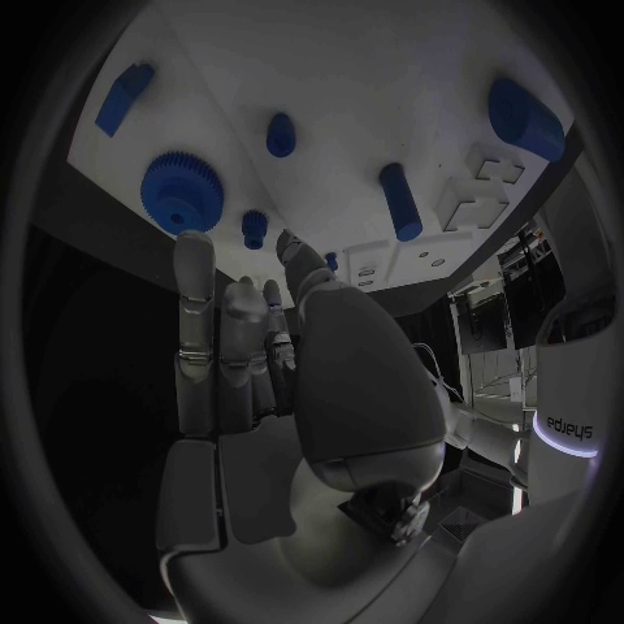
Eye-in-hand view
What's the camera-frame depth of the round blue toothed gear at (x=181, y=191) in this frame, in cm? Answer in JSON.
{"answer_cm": 8.1}
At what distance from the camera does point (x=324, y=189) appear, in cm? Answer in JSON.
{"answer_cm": 10.5}
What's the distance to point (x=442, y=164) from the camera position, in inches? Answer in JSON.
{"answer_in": 3.6}
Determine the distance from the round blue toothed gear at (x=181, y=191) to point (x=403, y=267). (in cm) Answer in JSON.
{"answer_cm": 27.1}
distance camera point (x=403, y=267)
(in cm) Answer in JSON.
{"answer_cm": 23.7}
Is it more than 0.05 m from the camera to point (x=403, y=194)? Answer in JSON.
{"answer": true}
